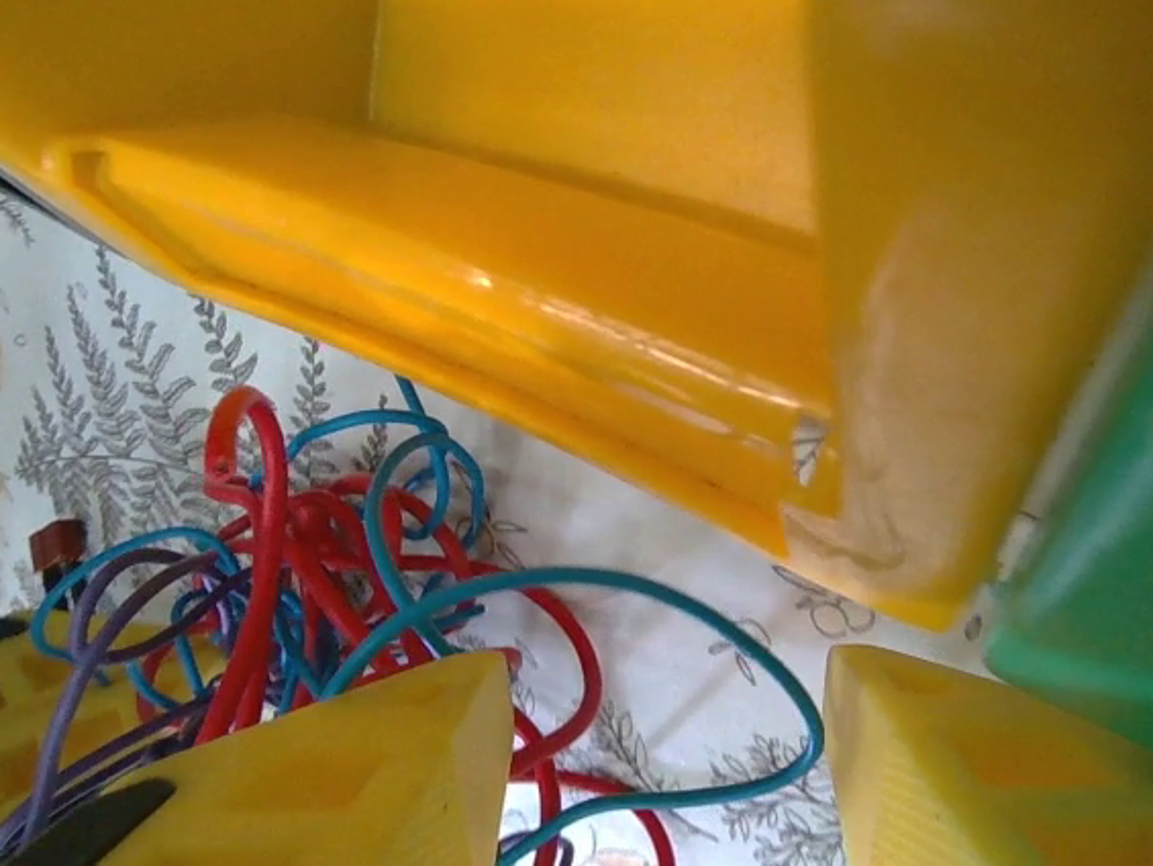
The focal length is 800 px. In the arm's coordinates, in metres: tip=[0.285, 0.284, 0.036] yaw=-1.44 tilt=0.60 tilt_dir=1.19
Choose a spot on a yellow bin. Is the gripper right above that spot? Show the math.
Yellow bin: at (613, 193)
Where the gripper would land: (752, 602)
Gap right in the image ≈ -0.019 m
Gap up in the image ≈ 0.057 m
Image right, in the arm's axes = (cos(yaw), sin(yaw)) = (cos(-1.44), sin(-1.44)) = (0.130, -0.991)
Image up, in the arm's axes = (-sin(yaw), cos(yaw)) = (0.991, 0.130)
Move = gap right · image right + gap up · image up = -0.019 · (0.130, -0.991) + 0.057 · (0.991, 0.130) = (0.054, 0.026) m
Target = tip + move = (0.285, 0.284) + (0.054, 0.026) = (0.339, 0.310) m
Distance to move = √(0.054² + 0.026²) = 0.060 m
Lined up (within 0.02 m)? 0.060 ≥ 0.02, so no
